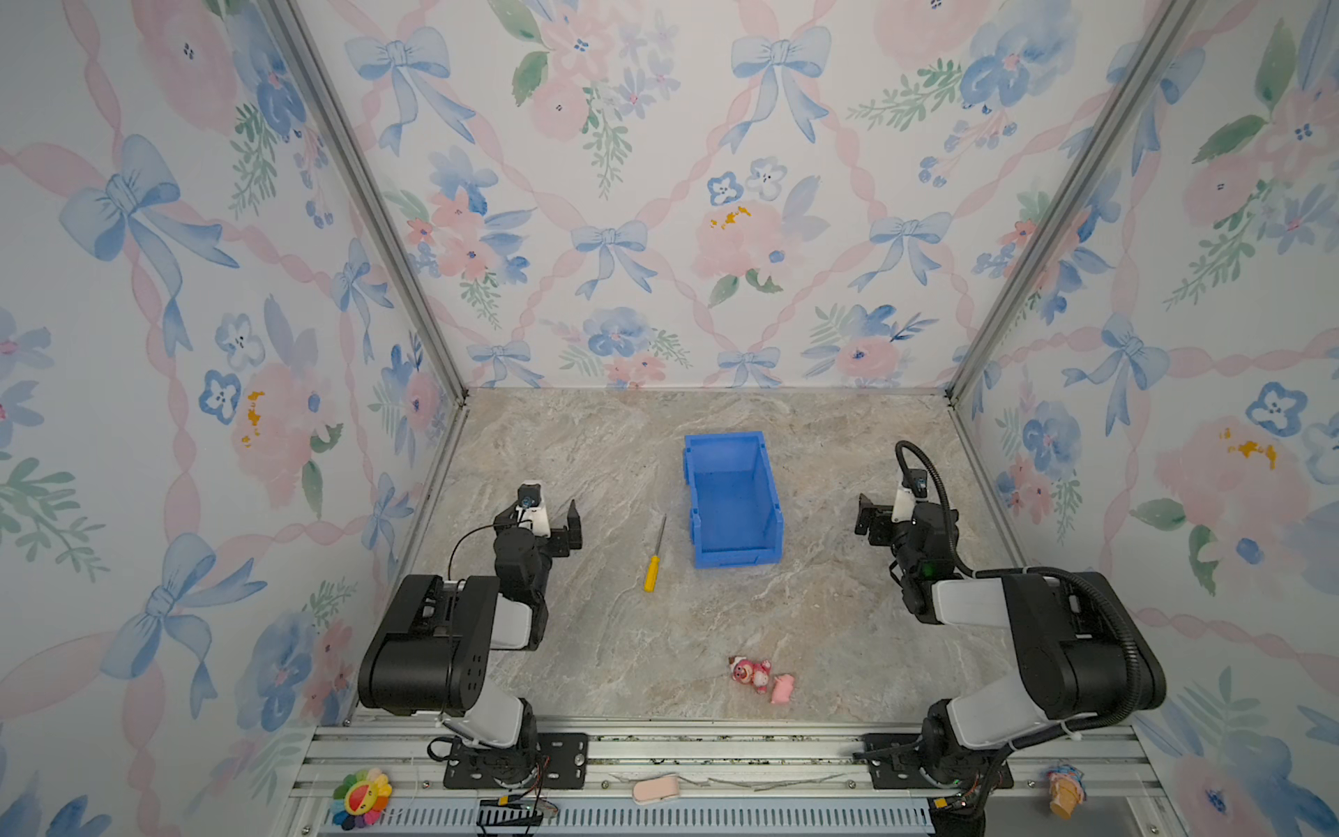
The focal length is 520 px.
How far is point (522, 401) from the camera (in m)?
1.210
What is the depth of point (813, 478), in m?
1.078
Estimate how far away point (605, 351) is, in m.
1.179
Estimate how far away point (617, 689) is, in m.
0.821
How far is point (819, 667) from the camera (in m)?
0.845
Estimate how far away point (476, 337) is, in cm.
115.0
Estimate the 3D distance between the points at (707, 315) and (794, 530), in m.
0.479
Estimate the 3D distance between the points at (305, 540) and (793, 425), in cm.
91.4
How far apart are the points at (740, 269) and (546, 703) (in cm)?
84.3
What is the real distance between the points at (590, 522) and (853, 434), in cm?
59.7
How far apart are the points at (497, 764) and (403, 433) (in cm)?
64.6
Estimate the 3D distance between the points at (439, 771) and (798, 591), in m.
0.619
